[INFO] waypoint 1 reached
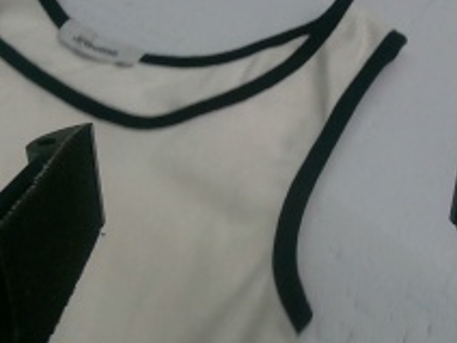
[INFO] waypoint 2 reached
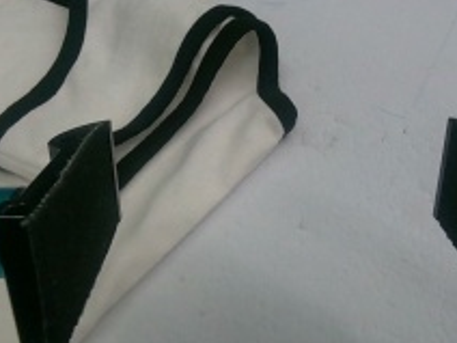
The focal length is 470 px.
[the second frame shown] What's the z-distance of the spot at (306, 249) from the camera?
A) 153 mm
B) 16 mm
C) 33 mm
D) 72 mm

A)

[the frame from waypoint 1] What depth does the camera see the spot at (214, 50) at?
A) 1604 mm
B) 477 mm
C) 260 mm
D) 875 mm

C)

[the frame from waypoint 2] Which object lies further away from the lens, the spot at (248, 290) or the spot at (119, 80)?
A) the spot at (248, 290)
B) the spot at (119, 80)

B)

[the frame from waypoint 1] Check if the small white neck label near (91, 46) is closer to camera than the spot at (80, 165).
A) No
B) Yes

A)

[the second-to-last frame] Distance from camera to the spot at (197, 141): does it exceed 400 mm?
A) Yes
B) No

B)

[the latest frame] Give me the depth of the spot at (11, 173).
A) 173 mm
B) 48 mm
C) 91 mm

A)

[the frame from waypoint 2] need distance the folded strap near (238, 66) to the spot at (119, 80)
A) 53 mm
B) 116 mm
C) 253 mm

A)

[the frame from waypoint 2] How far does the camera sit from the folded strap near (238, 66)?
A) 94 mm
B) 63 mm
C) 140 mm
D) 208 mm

D)

